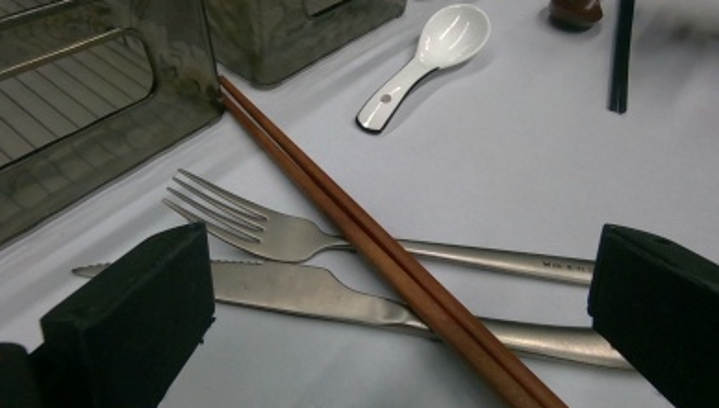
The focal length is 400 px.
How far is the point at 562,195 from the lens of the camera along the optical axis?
0.204 meters

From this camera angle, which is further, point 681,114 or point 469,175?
point 681,114

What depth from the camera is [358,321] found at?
150 mm

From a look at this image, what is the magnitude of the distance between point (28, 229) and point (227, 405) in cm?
11.1

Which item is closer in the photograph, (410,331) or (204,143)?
(410,331)

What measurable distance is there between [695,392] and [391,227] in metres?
0.127

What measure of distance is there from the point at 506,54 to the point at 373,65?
0.330ft

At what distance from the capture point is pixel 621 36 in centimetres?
31.6

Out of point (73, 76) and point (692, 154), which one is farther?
point (692, 154)

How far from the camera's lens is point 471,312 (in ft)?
0.518

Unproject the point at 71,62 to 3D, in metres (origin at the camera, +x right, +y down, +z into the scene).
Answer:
(-0.102, -0.050, 0.143)

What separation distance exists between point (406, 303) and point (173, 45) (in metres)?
0.144

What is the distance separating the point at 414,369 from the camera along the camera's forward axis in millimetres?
142

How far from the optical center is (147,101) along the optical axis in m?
0.175

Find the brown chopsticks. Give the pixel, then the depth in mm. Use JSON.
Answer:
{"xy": [380, 255], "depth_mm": 160}

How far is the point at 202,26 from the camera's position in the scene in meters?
0.179

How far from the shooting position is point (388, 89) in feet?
0.744

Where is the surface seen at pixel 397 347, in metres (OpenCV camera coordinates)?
(0.014, 0.053, 0.147)

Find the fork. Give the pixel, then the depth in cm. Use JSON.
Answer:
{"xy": [278, 232], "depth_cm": 17.2}
